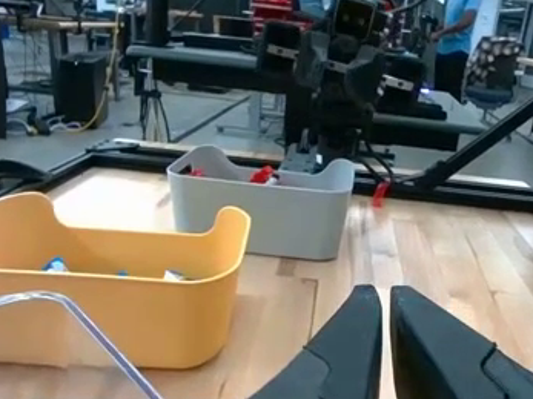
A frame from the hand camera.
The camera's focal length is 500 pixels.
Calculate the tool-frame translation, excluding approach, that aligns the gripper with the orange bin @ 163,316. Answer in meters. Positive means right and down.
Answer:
[-0.124, 0.112]
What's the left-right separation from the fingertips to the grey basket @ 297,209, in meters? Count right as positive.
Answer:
-0.056
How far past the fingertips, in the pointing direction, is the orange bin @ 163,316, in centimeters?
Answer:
18.1
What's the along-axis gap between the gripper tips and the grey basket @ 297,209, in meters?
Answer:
0.383
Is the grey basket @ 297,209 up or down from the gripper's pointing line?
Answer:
down
